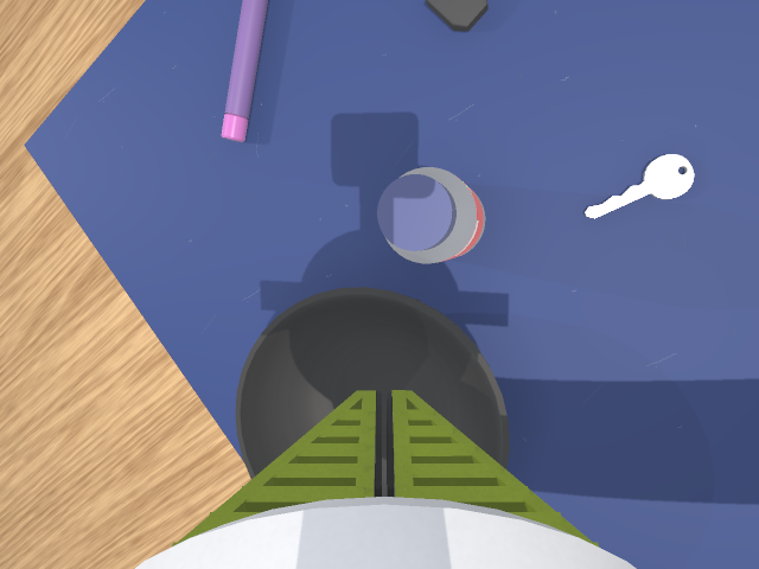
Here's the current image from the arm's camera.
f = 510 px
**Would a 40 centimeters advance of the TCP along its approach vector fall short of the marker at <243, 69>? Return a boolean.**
false

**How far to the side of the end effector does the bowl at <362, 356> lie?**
left 1.2 centimeters

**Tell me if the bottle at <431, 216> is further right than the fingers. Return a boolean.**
true

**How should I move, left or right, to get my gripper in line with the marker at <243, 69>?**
left

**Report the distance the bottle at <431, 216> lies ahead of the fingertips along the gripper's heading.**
9.2 centimeters

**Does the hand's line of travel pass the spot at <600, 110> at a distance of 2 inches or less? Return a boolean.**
false

